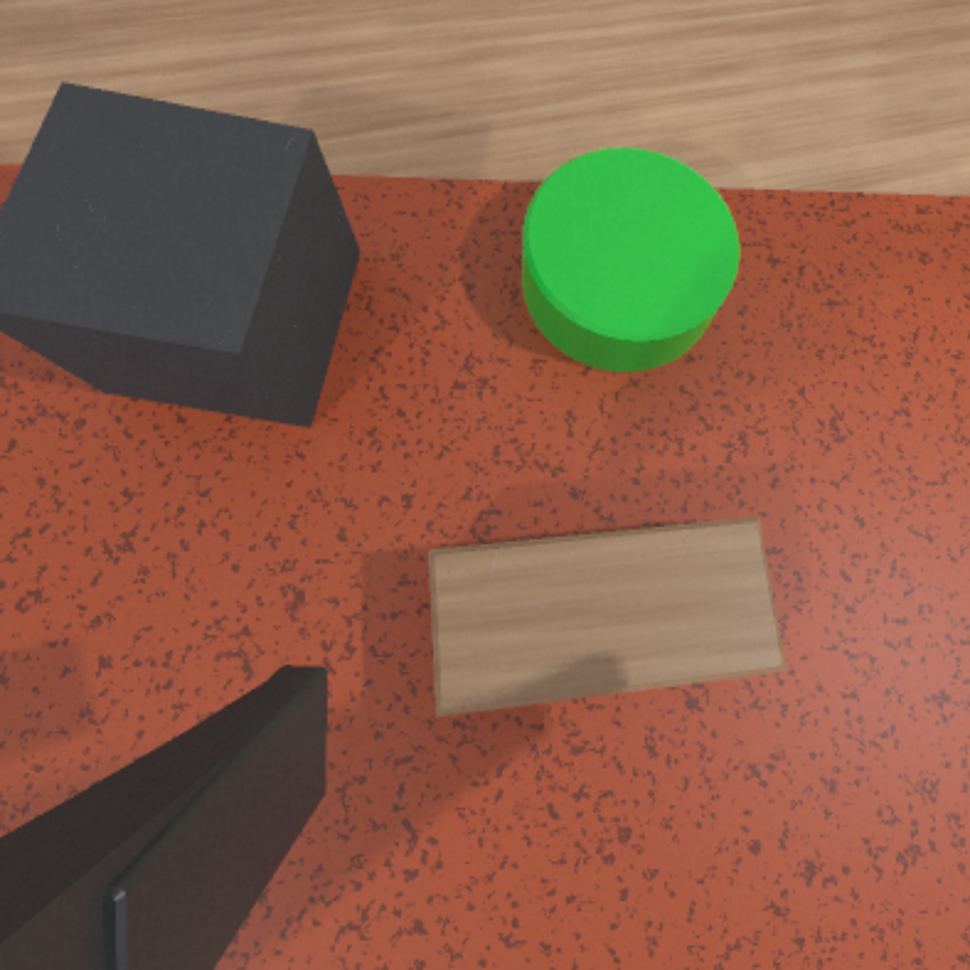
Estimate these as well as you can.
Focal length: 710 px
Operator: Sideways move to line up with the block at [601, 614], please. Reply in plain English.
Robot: Just about 0.7 centimetres to the left.
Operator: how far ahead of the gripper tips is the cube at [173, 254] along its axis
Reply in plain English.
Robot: Close to 5.1 centimetres.
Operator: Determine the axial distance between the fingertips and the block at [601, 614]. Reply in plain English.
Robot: Roughly 6.3 centimetres ahead of the tips.
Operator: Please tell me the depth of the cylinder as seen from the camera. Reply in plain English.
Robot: Somewhere near 19.0 centimetres.
